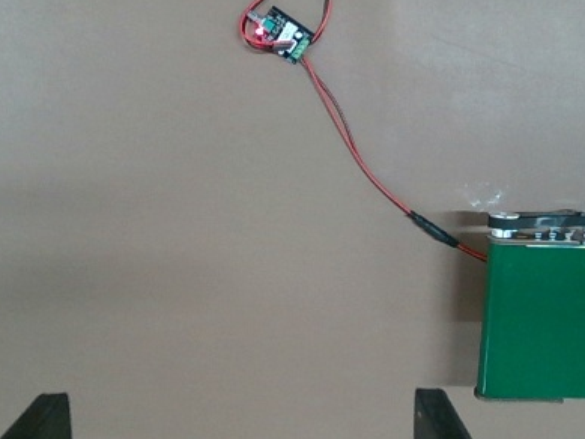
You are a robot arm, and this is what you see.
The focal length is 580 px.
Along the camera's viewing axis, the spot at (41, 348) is 608 mm out.
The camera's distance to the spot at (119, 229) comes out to 587 mm.
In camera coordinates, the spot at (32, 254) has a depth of 588 mm.
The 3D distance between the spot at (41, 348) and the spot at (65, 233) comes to 125 mm.
